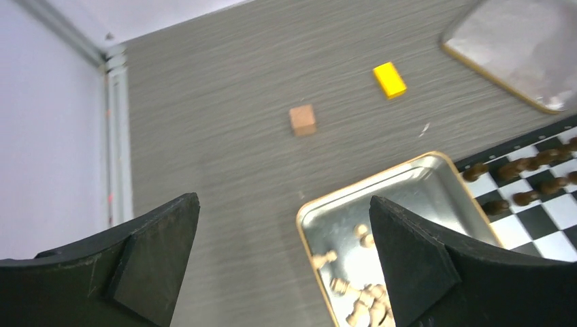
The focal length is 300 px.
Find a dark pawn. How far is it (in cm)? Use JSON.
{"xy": [480, 168], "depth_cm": 33.1}
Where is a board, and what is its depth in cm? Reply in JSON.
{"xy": [533, 227], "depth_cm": 31.8}
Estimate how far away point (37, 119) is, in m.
0.386
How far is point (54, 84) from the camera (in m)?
0.430
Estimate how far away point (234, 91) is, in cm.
46.2
